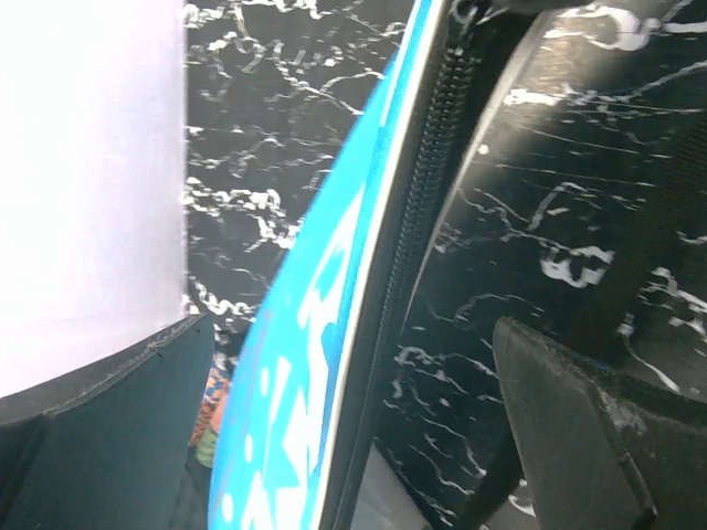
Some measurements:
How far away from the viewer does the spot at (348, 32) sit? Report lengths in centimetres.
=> 39.3 centimetres from the camera.
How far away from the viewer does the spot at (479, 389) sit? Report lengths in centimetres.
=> 34.1 centimetres from the camera.
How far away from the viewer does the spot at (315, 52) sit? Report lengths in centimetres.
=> 42.7 centimetres from the camera.
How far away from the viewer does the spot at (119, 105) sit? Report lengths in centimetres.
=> 57.3 centimetres from the camera.
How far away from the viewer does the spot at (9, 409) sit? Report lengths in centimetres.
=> 7.7 centimetres from the camera.
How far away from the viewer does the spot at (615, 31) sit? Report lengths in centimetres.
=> 25.2 centimetres from the camera.
